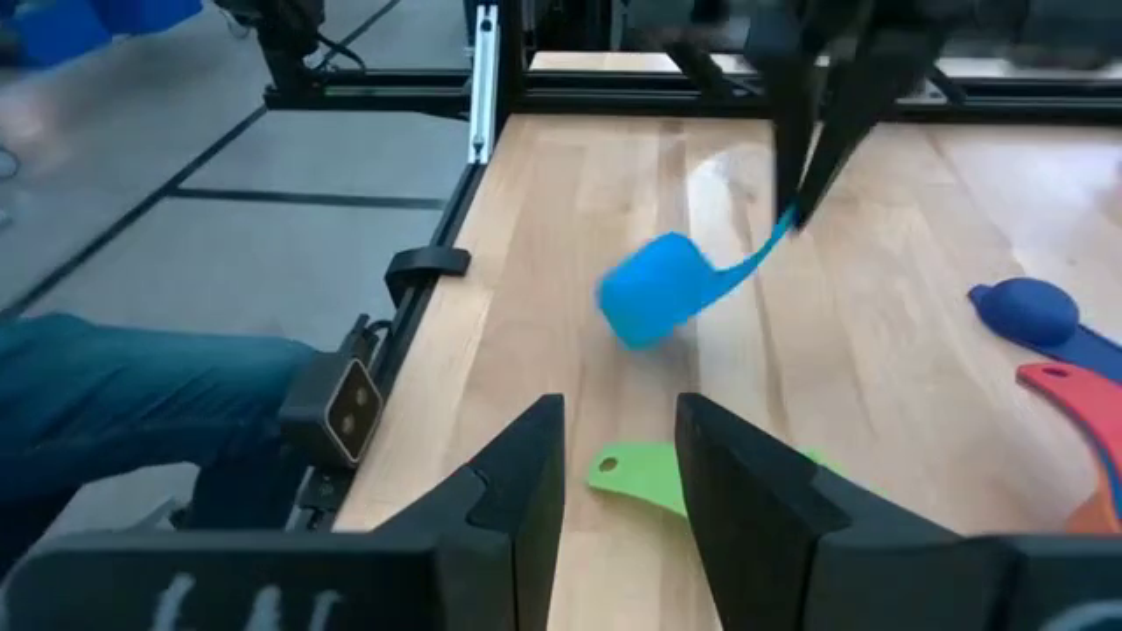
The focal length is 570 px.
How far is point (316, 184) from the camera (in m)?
2.11
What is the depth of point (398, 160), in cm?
221.9
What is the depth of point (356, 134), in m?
2.40
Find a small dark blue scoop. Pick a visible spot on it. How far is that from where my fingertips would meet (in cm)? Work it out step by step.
Where the fingertips would meet: pixel (619, 415), depth ≈ 10.9 cm
Small dark blue scoop: pixel (1026, 309), depth ≈ 34.6 cm
Forward = object depth - fingertip depth = 34.6 - 10.9 = 23.7 cm
Right of the fingertips ≈ 27.4 cm
Down from the fingertips ≈ -2.4 cm
Total distance = sqrt(forward^2 + right^2 + down^2) = sqrt(23.7^2 + 27.4^2 + (-2.4)^2) = 36.3 cm
